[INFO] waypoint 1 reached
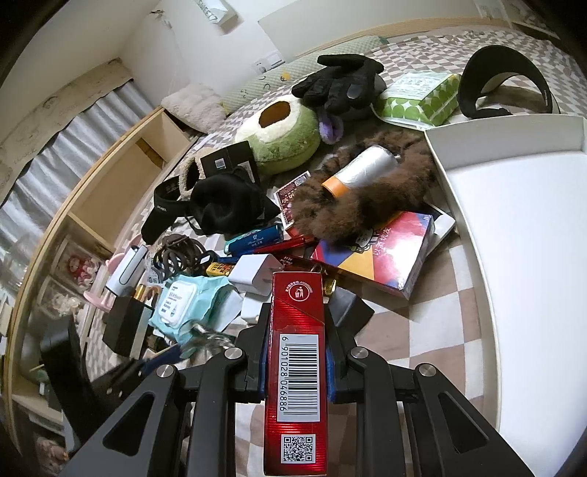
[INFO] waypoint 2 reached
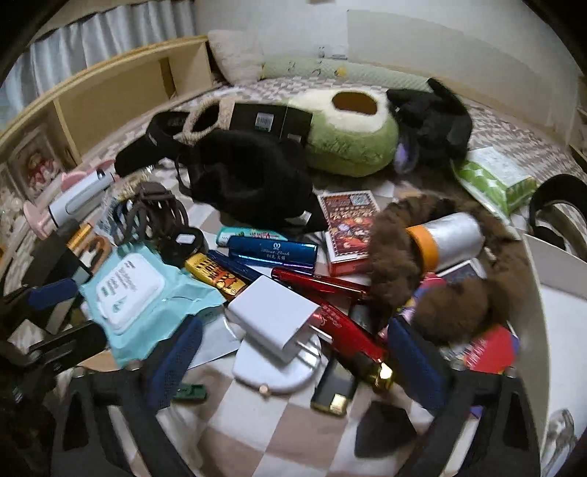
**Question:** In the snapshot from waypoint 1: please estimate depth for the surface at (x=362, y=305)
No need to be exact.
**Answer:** The surface at (x=362, y=305) sits about 157 mm away.

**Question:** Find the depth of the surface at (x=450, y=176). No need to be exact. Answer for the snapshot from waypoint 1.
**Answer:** The surface at (x=450, y=176) sits about 184 mm away.

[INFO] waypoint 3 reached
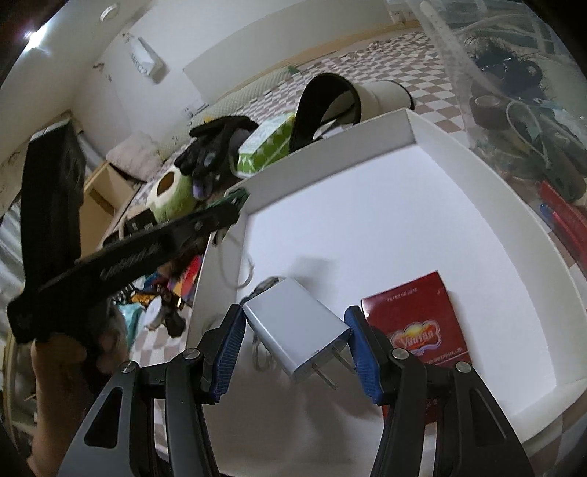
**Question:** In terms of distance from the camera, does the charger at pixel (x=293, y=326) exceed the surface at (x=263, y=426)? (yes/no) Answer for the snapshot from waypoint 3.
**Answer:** No.

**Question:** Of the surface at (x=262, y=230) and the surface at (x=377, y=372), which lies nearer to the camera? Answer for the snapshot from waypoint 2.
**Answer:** The nearer one is the surface at (x=377, y=372).

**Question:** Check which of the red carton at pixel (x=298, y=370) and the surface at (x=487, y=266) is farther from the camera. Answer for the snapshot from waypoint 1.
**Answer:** The farther one is the surface at (x=487, y=266).

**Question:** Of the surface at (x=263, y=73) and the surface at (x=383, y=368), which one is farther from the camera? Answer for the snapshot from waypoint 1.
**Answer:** The surface at (x=263, y=73), I'd say.

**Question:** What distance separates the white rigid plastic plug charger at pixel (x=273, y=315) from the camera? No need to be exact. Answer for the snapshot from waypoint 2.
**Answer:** It's 123 mm away.

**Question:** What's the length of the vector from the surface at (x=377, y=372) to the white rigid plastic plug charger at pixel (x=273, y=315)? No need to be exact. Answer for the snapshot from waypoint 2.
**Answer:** About 72 mm apart.

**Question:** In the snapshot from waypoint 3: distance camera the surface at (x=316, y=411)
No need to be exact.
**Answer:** Close to 132 mm.

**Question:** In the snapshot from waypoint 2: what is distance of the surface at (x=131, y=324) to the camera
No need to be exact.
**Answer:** About 125 mm.

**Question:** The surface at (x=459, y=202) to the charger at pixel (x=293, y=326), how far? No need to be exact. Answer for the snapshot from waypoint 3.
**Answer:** approx 183 mm

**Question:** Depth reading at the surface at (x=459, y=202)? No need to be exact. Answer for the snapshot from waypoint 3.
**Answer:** Roughly 165 mm.

